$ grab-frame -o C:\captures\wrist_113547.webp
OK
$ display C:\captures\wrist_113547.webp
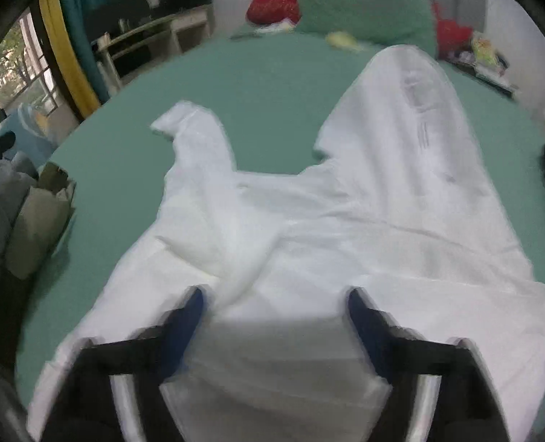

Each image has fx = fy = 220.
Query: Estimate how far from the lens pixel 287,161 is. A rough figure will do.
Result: 24 centimeters
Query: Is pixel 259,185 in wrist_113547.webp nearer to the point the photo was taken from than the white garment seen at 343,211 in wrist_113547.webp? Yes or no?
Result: No
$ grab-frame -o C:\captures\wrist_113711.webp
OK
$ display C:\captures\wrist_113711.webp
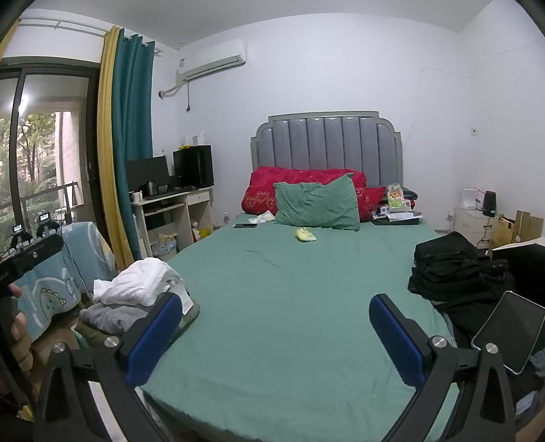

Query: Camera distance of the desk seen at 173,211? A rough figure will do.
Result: 229 centimeters
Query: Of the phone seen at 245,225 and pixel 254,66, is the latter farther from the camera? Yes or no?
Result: Yes
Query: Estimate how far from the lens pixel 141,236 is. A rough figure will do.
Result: 186 centimeters
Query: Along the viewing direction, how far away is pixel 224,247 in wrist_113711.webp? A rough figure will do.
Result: 116 centimeters
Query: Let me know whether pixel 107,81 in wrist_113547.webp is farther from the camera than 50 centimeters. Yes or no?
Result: Yes
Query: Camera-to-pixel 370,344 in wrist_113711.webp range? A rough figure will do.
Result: 48 centimeters
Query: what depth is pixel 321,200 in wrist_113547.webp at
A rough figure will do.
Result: 20 centimeters
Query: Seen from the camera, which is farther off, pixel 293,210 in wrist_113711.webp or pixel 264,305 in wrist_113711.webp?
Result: Pixel 293,210 in wrist_113711.webp
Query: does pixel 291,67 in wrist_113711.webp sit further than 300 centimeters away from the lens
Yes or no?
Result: No
